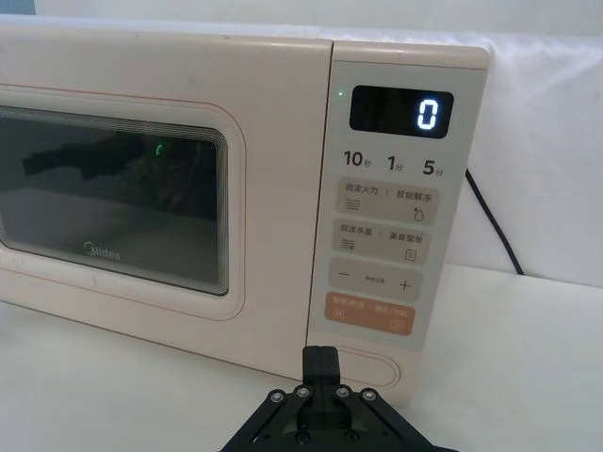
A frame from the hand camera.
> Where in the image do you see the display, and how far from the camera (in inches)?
(402, 113), 7.9 inches
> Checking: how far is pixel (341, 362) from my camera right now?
About 10.6 inches.
